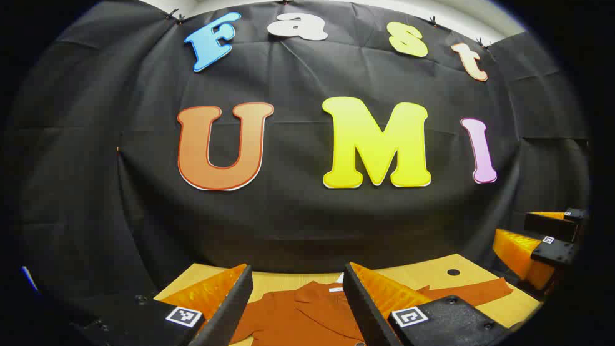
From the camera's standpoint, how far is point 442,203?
1.797 ft

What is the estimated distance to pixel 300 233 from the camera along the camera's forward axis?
1.730ft

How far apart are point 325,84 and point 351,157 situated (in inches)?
10.62

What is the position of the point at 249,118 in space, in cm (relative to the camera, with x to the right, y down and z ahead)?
(-16.3, -17.8, 53.2)

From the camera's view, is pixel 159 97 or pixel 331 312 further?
pixel 159 97

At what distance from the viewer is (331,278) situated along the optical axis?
547 mm

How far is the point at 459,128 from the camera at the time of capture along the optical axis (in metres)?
0.580

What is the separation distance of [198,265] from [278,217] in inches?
15.25

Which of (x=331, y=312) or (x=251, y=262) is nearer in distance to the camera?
(x=331, y=312)

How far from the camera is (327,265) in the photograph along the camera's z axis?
56.6 cm

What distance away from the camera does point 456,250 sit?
59.1 centimetres

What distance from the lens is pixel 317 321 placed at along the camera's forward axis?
0.342 metres

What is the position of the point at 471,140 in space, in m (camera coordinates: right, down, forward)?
(0.643, -0.159, 0.581)

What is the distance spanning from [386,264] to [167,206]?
2.484 feet

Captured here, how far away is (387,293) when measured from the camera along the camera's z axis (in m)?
0.086

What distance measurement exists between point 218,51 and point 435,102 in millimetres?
801

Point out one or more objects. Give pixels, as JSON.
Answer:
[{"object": "rust-orange shirt", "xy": [310, 343]}]
